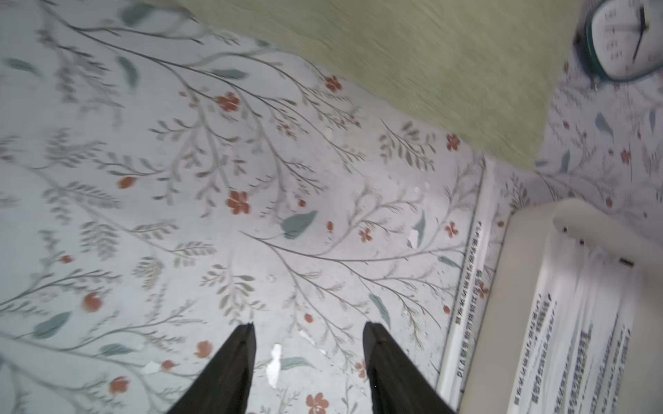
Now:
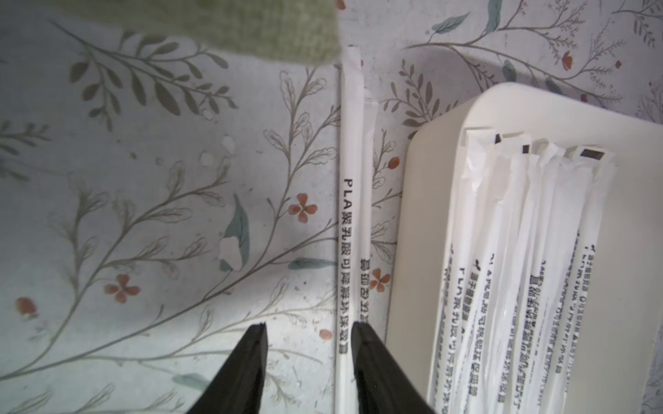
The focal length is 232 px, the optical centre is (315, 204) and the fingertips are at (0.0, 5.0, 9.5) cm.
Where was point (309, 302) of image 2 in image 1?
[443, 285]
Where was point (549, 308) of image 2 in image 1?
[594, 364]
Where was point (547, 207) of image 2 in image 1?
[594, 284]
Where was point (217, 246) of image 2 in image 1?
[409, 232]
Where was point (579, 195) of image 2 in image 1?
[617, 287]
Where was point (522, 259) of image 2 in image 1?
[576, 315]
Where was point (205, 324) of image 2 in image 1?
[391, 271]
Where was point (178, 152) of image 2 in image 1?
[406, 181]
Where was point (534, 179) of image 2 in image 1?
[586, 262]
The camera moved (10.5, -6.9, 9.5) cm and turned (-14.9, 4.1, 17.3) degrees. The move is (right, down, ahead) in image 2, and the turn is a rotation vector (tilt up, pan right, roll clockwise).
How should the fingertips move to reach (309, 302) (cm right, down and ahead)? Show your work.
Match in image 1: (443, 285)
Lens distortion: small
Corrected for the turn = (443, 285) rotated by (14.9, -4.1, -17.3) degrees = (427, 185)
Disparity in x = 427 - 309 = 118 px
Pixels from centre = 427 - 315 = 112 px
Depth = (focal length · move right - pixels from centre · move ahead) / disparity = (232 · 10.5 - 112 · 9.5) / 118 = (2436 - 1064) / 118 = 1372 / 118 = 11.6 cm
Right of the camera ≈ -0.3 cm
Down from the camera ≈ 4.6 cm
From the fingertips = (right, down, depth) - fingertips = (-0.3, 4.6, 11.6) - (0.0, 5.0, 9.5) = (-0.3, -0.4, 2.1) cm
Would the fingertips close on that exact spot? no
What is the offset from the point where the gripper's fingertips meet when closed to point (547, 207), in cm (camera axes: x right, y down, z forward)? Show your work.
Match in image 1: (594, 284)
Lens distortion: small, but non-square pixels can throw off triangulation
Depth ≈ 14.6 cm
Right of the camera = (x - centre x) · depth / focal length = (547 - 315) · 14.6 / 232 = 14.6 cm
Down from the camera = (y - centre y) · depth / focal length = (207 - 204) · 14.6 / 232 = 0.2 cm
From the fingertips = (right, down, depth) - fingertips = (14.6, 0.2, 14.6) - (0.0, 5.0, 9.5) = (14.6, -4.8, 5.1) cm
Would the fingertips close on that exact spot? no
